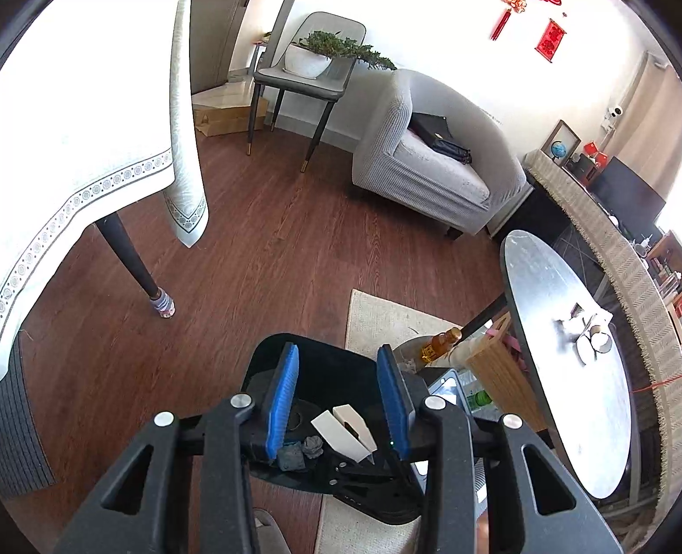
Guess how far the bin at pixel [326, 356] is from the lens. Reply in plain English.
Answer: That's 42.6 cm.
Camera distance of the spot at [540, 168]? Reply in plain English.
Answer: About 125.0 cm.
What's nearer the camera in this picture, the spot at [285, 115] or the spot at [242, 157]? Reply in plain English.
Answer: Pretty sure it's the spot at [242, 157].
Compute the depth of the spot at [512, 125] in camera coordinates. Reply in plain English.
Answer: That's 123.4 cm.
